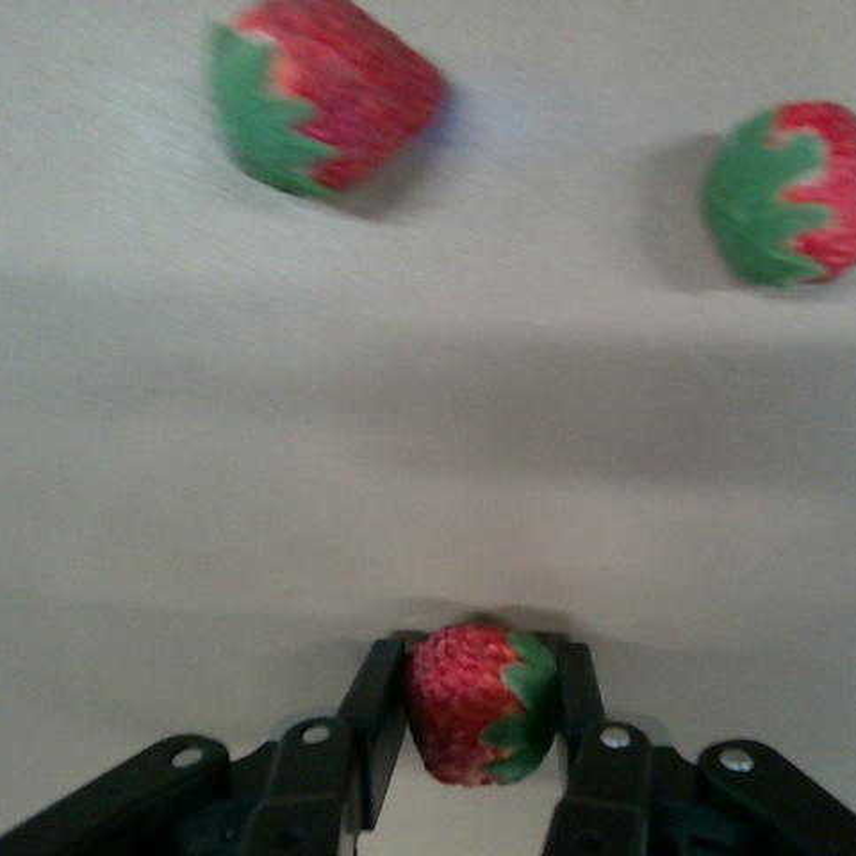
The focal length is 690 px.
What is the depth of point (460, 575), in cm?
15.5
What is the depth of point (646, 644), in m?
0.16
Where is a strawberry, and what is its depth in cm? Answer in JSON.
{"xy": [798, 186], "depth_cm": 11.1}
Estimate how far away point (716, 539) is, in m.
0.15
